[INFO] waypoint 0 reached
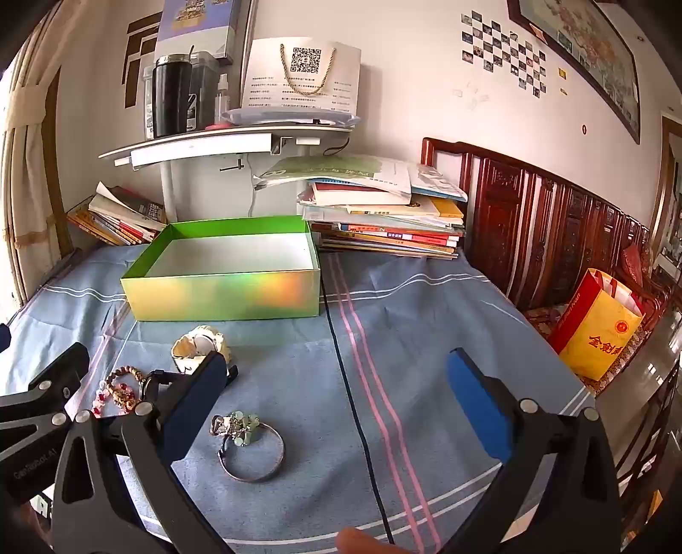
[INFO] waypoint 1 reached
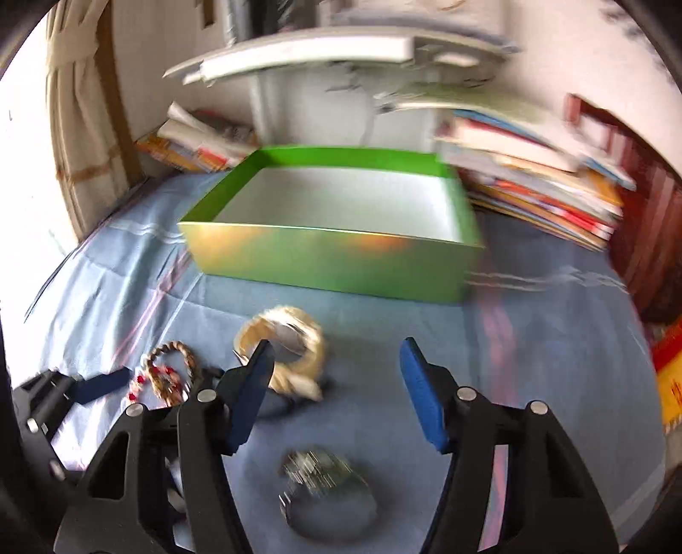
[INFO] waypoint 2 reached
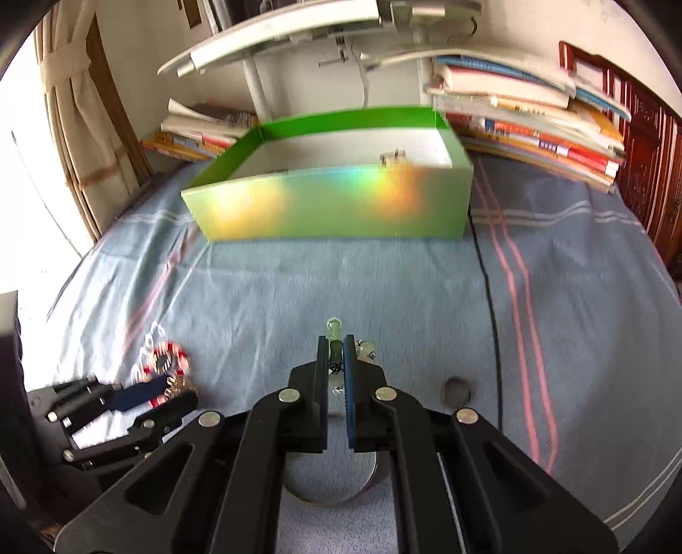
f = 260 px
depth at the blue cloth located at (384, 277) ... 8.1 inches
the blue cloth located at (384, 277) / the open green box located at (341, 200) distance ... 2.8 inches
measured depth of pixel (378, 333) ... 6.9 inches
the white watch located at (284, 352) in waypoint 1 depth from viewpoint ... 8.0 inches
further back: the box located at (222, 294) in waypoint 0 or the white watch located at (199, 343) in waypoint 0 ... the box
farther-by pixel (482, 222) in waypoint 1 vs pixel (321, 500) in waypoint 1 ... 7.2 inches
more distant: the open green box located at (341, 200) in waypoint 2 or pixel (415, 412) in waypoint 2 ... the open green box located at (341, 200) in waypoint 2
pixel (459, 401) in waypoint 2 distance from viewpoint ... 5.2 inches
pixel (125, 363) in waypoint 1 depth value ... 7.5 inches
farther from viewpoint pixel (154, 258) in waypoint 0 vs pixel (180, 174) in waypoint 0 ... pixel (180, 174) in waypoint 0
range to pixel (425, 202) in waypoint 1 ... 13.7 inches
